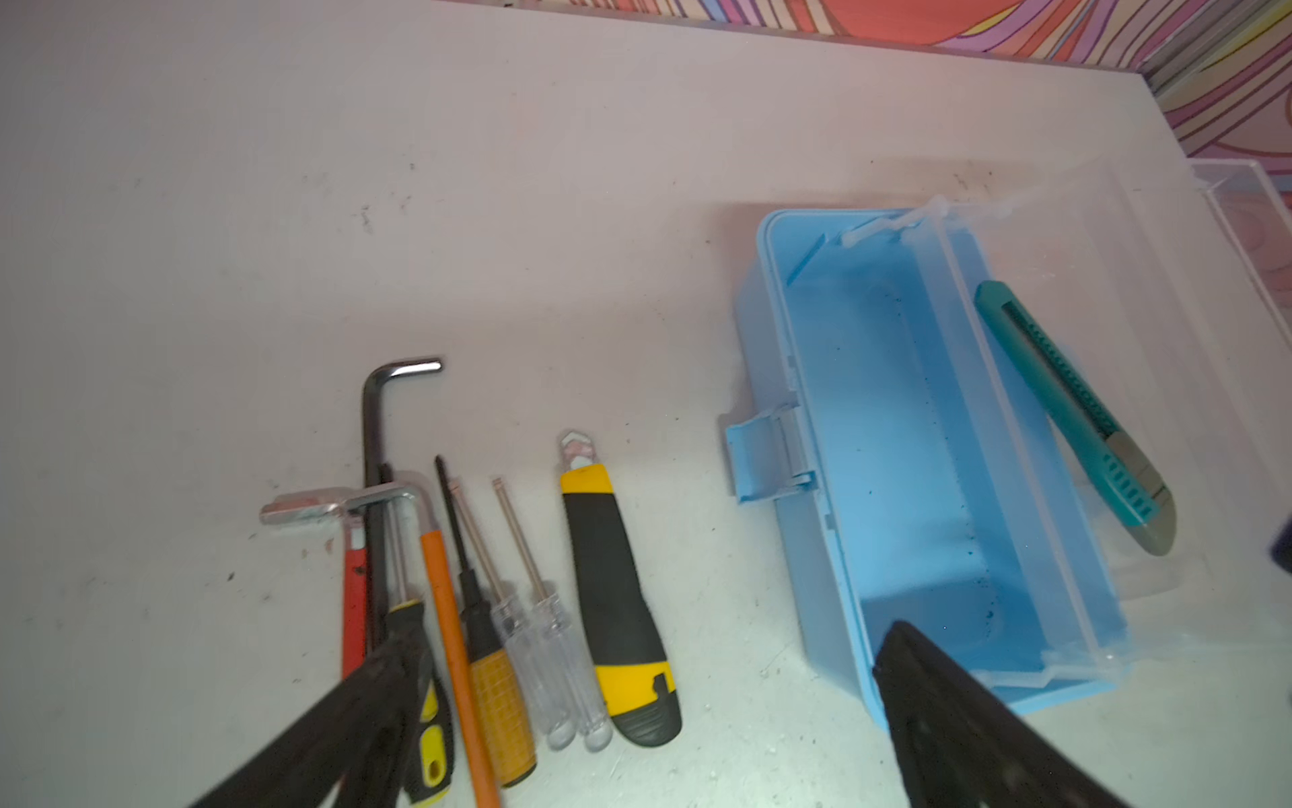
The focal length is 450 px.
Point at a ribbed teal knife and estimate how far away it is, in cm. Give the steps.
Position in the image: (1077, 413)
Edge pixels: (1059, 430), (1099, 400)
Size in pixels = √((1099 − 1059)² + (430 − 400)²) = 50 px
Actual size ≈ 2.9 cm
Distance from the camera = focal length × actual size / size in pixels = 450 × 2.9 / 50 = 26.1 cm
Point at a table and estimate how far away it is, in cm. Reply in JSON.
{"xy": [280, 209], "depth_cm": 30.3}
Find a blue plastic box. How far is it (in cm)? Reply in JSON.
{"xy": [895, 455], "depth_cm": 31.9}
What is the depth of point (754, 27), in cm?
45.5
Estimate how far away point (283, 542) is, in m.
0.25
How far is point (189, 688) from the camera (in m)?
0.22
